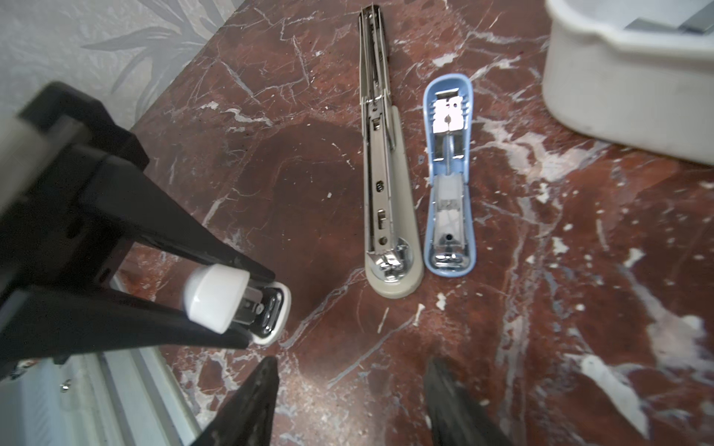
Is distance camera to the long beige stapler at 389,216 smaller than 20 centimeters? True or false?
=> true
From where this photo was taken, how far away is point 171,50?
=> about 55.1 centimeters
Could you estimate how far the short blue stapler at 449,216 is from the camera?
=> about 14.7 centimeters
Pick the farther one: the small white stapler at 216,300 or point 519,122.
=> point 519,122
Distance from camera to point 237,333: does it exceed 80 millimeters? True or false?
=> true
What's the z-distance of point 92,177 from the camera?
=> about 8.9 centimeters
